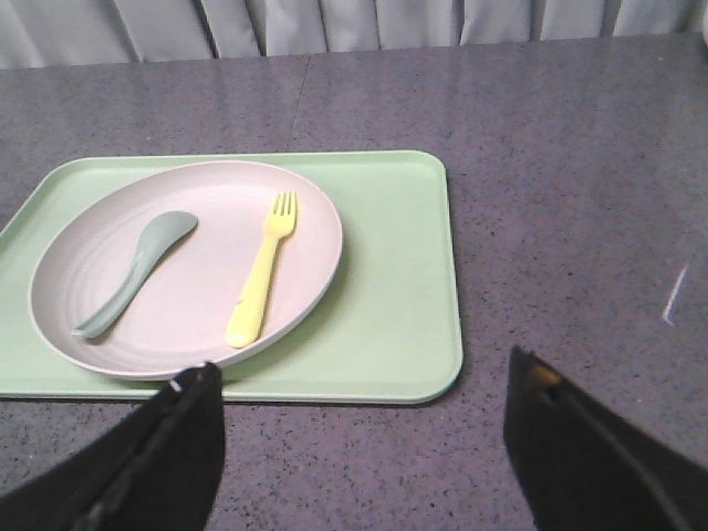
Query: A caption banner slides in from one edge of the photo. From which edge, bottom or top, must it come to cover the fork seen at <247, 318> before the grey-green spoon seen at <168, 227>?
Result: Bottom.
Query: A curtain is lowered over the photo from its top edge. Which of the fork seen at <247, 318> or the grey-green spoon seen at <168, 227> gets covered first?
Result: The grey-green spoon.
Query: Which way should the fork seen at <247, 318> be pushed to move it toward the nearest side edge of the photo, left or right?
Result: Left.
